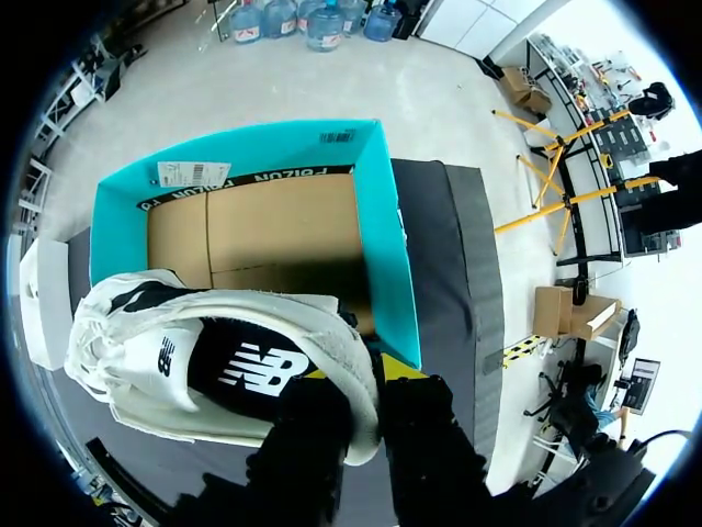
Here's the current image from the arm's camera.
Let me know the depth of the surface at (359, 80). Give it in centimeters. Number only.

121.7

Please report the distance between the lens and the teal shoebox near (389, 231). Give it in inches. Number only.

9.8

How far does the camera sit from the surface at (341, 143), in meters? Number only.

0.260

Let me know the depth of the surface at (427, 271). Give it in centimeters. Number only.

40.0

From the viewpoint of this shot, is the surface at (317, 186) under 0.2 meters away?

no

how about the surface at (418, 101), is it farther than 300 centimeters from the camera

no

